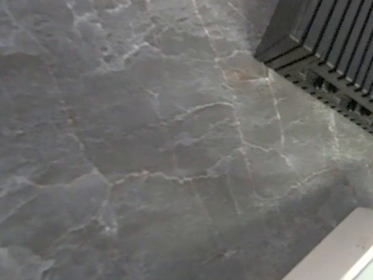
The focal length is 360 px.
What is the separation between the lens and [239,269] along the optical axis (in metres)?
0.116

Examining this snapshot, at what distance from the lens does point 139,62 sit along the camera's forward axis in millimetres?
112

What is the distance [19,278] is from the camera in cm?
10.6

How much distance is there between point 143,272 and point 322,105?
0.076m

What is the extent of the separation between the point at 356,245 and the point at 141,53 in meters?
0.085

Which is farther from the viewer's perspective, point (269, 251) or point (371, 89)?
point (269, 251)

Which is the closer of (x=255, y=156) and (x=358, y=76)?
(x=358, y=76)

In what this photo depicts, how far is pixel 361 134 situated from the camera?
12.6cm

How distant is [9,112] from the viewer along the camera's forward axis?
0.106 metres

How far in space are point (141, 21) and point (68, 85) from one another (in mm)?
26

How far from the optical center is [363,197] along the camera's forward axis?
0.125 m

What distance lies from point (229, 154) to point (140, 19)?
46mm

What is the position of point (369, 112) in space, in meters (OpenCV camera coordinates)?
(0.061, -0.009, 0.111)

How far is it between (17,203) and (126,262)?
31 mm

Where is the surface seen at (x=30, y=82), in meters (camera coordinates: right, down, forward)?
(-0.039, -0.014, 0.107)

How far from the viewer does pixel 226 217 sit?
4.56 inches

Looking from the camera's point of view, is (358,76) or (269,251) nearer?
(358,76)

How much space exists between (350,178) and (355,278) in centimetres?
3.7

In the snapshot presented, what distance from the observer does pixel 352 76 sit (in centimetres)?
9.6

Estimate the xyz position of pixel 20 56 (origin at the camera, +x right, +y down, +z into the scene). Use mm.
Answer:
(-41, -20, 106)

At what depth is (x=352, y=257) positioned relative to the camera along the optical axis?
0.339ft
